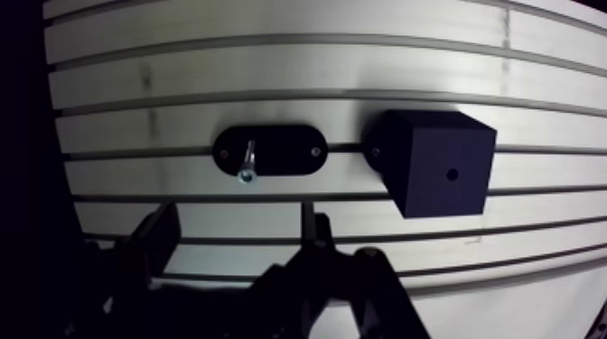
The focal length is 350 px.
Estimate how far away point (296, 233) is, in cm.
35.1
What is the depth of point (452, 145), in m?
0.24
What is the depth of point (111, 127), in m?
0.31
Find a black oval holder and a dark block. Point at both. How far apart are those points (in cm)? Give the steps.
Black oval holder: pixel (292, 149), depth ≈ 30.4 cm
Dark block: pixel (428, 149), depth ≈ 24.5 cm
Difference across the image ≈ 10.3 cm
Depth difference = 30.4 - 24.5 = 5.9 cm
Distance = √(difference across the image² + depth difference²) = √(10.3² + 5.9²) = 11.9 cm
